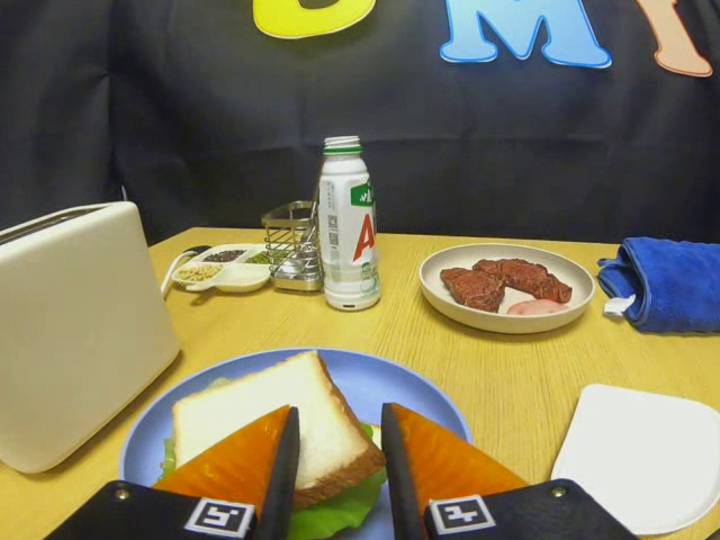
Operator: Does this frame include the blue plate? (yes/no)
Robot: Yes.
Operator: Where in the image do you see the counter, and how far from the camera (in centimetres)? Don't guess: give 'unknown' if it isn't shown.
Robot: x=514, y=374, 28.8 centimetres
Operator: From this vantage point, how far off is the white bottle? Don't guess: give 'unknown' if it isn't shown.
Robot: It's about 37.1 centimetres away.
